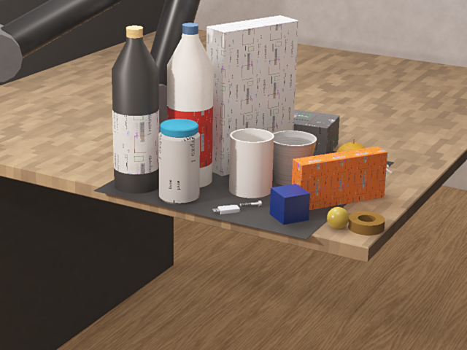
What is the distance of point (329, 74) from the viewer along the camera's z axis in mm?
2788

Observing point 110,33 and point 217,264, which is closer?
point 110,33

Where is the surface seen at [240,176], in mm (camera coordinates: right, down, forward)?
(13, 2, 1922)

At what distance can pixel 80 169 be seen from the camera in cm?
206.0

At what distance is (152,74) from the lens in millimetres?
1874

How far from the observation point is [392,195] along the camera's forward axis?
196.3 cm

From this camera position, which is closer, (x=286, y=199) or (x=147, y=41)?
(x=286, y=199)

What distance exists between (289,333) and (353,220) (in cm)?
145.5

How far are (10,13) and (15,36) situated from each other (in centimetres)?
75.7

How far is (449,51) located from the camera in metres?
4.218

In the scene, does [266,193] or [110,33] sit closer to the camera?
[266,193]

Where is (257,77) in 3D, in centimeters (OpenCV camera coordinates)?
(4.8, -19.3, 201.7)

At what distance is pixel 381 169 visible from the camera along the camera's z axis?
6.307 feet

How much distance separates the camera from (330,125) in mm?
2147

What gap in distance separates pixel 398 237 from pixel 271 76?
1.981 metres

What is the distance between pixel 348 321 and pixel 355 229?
153.7cm

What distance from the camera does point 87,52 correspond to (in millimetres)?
2927
